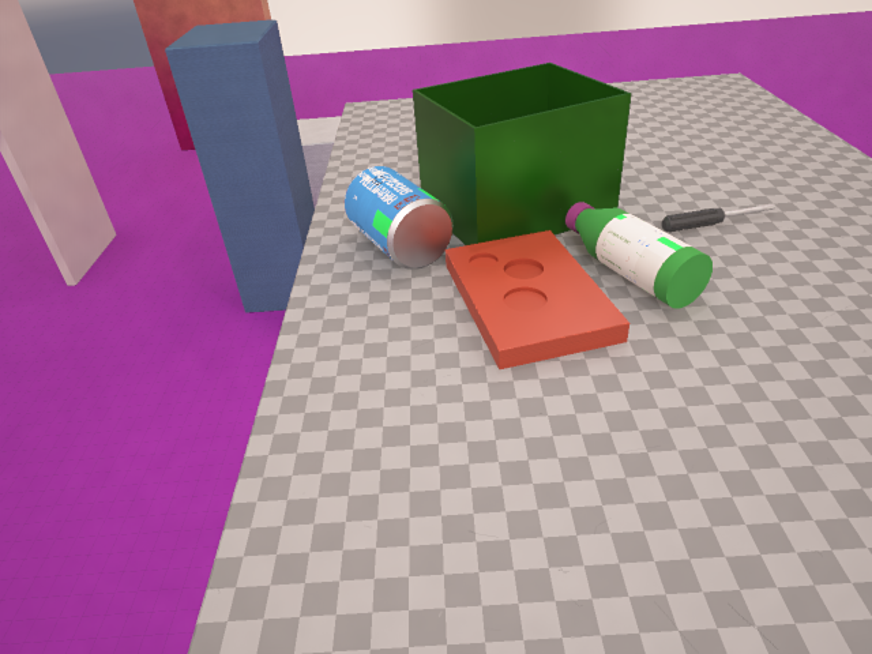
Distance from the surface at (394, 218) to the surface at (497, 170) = 109 mm
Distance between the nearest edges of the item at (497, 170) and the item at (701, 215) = 51 mm
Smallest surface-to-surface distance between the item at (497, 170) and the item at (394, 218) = 19 mm
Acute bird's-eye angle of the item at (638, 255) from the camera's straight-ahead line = 25°
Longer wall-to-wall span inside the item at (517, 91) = 167 mm
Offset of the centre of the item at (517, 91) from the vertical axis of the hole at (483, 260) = 148 mm
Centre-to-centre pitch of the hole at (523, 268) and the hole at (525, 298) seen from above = 50 mm
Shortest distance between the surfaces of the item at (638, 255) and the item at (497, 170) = 16 mm
